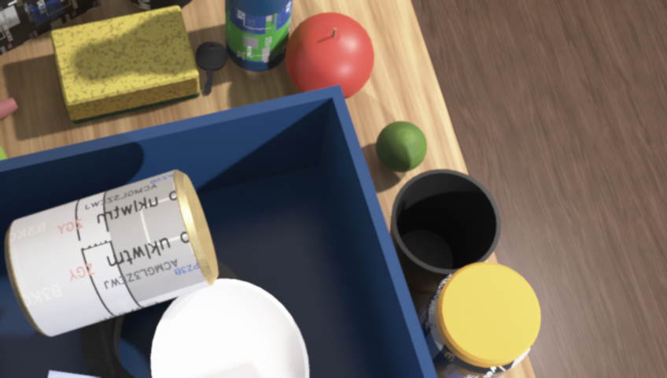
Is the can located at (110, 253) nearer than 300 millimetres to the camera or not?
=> no
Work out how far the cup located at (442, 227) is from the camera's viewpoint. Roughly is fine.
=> From where the picture was taken, the cup located at (442, 227) is about 719 millimetres away.
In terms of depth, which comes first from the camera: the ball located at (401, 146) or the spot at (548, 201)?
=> Depth-wise, of the ball located at (401, 146) and the spot at (548, 201), the nearer is the ball located at (401, 146).
